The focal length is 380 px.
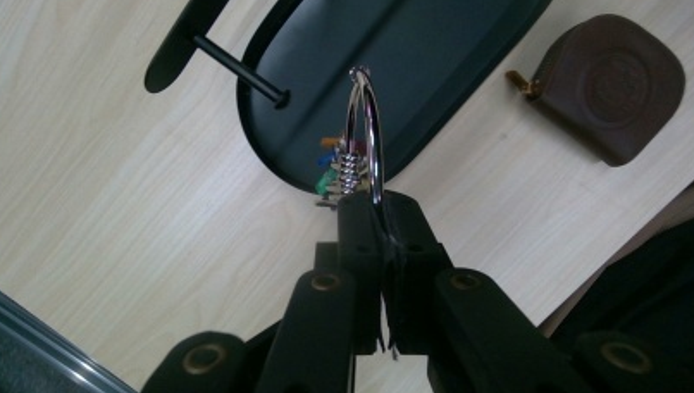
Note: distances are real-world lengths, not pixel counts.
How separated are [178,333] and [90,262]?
102mm

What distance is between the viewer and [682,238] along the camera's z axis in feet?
1.270

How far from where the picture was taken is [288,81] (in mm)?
307

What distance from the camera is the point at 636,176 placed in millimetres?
328

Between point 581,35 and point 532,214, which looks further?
point 532,214

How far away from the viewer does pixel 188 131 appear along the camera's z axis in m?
0.315

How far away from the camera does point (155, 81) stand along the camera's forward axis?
0.136 m

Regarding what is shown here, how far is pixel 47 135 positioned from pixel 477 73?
367 mm

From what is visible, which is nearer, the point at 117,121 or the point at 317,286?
the point at 317,286

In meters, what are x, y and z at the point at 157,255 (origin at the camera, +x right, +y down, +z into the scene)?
(-0.171, 0.054, 0.332)

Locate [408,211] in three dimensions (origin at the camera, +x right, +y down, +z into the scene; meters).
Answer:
(0.017, 0.004, 0.104)

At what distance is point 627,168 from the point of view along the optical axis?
327 mm

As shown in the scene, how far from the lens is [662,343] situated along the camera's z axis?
377 mm

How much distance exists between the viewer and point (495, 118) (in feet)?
1.041

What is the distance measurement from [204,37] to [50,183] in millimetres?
283

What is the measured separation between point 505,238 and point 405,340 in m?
0.283

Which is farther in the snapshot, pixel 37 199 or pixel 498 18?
pixel 37 199
